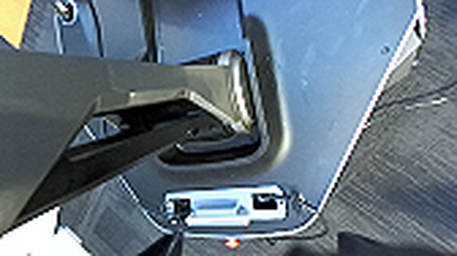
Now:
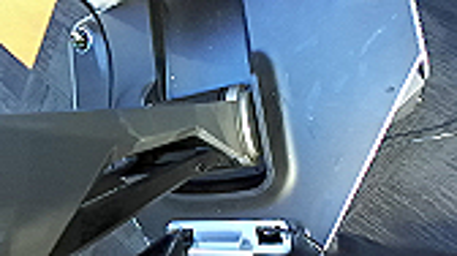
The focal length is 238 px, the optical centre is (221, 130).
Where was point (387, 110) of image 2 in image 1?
[382, 72]
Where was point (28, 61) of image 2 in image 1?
[14, 39]
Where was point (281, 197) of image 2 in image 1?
[276, 164]
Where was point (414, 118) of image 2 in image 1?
[409, 85]
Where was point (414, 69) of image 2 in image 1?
[411, 27]
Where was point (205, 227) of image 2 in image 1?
[202, 196]
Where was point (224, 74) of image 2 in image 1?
[216, 42]
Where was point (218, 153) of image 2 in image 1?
[211, 118]
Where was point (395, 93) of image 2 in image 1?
[390, 56]
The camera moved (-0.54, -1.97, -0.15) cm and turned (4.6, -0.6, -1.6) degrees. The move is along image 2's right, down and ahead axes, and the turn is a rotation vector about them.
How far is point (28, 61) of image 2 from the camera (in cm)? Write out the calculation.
In image 1: (14, 39)
Lens distortion: small
Without the rotation = (14, 39) rotated by (-4.6, 0.6, 1.6) degrees = (26, 56)
Shift in y = 56 - 61 = -5 px, too small to triangulate
Depth by eye: about 102.2 cm
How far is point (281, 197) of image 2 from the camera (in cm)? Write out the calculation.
In image 1: (276, 164)
Lens distortion: small
Without the rotation = (276, 164) rotated by (-4.6, 0.6, 1.6) degrees = (278, 185)
Shift in y = 185 - 197 = -12 px
Pixels from centre = 185 - 130 = 55 px
Depth = (focal length * move down - pixels from centre * move ahead) / shift = (238 * (-1.97) - 55 * (-0.15)) / (-12) = (-468.86 - (-8.25)) / (-12) = -460.61 / (-12) = 38.4 cm
